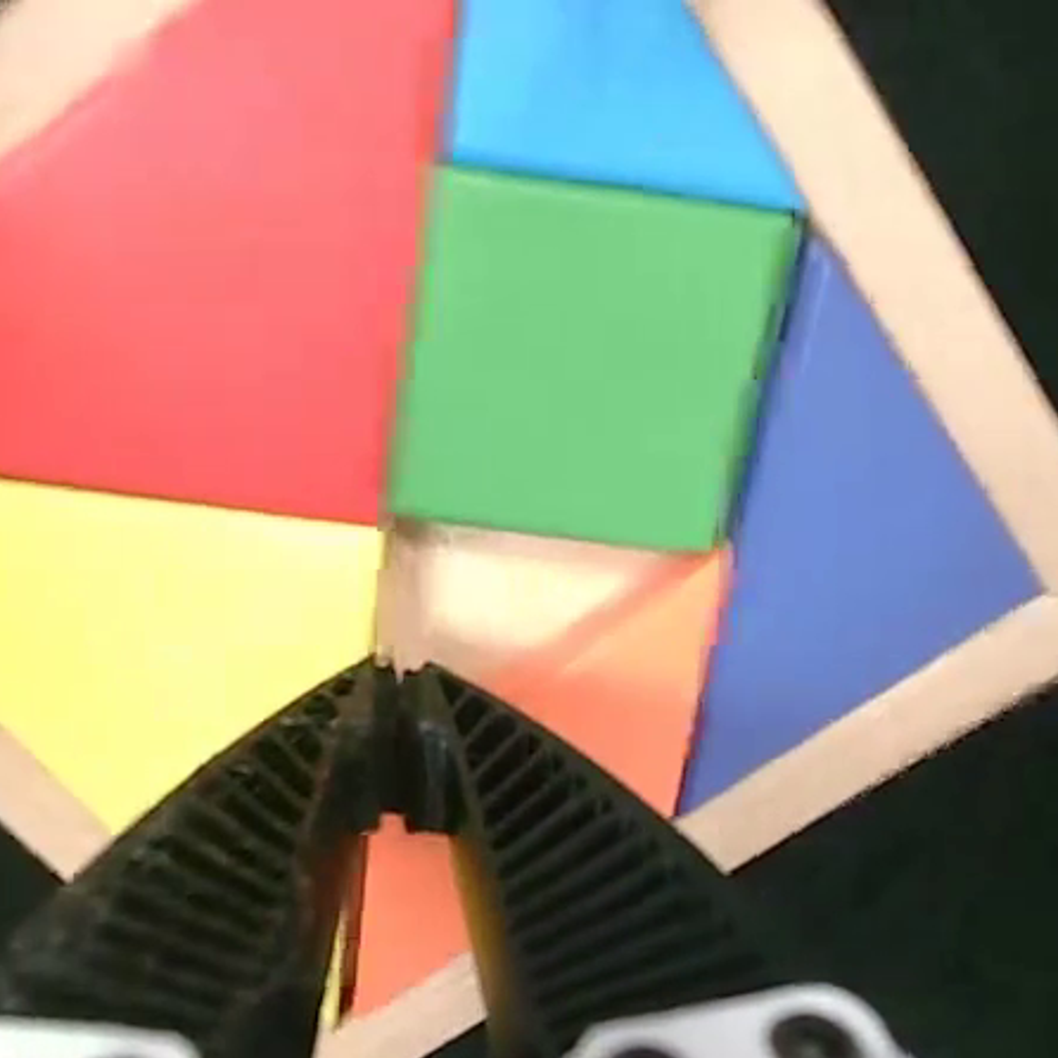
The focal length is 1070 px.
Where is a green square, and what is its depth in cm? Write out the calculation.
Pixel: (587, 359)
Edges: (567, 535), (616, 189)
Apparent span = √((616 - 567)² + (535 - 189)²) = 349 px
Real span ≈ 3.7 cm
Depth = focal length × real span / apparent span = 1070 × 3.7 / 349 = 11.3 cm
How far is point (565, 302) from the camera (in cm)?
11.2
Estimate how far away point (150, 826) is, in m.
0.100
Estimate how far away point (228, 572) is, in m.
0.124
